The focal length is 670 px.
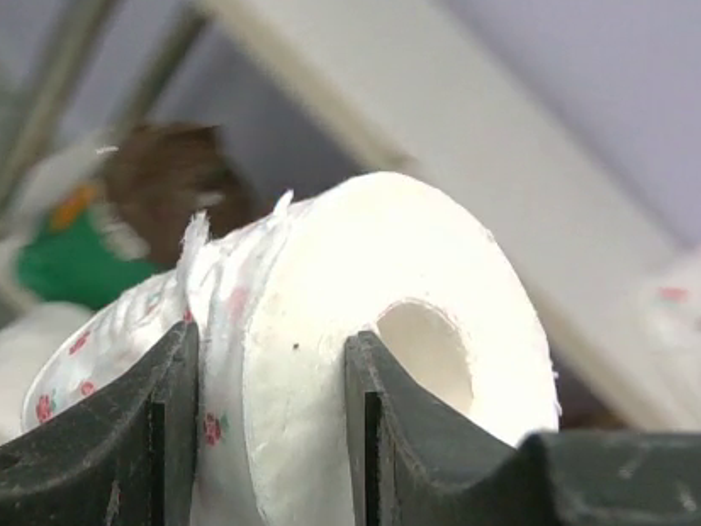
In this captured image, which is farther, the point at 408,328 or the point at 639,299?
the point at 639,299

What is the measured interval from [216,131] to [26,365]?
0.623ft

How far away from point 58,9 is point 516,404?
0.586m

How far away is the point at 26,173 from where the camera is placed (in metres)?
0.421

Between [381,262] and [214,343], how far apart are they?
0.043 metres

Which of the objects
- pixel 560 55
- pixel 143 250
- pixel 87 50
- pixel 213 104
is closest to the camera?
pixel 87 50

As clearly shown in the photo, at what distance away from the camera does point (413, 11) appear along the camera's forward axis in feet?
1.369

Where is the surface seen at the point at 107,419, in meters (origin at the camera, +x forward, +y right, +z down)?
(0.083, -0.031, 0.020)

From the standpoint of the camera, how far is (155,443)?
0.093 m

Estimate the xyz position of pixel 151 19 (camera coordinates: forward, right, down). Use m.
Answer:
(0.565, -0.172, -0.211)

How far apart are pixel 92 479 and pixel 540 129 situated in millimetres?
420

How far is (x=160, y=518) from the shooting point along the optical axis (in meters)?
0.093

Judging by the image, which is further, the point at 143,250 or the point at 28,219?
the point at 28,219

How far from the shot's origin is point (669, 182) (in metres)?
0.481

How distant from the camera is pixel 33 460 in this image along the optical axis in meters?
0.068

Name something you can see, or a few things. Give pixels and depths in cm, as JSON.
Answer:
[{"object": "white patterned paper towel roll", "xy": [430, 280], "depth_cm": 16.2}]

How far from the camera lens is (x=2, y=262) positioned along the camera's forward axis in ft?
1.515

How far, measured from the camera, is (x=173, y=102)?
0.604m
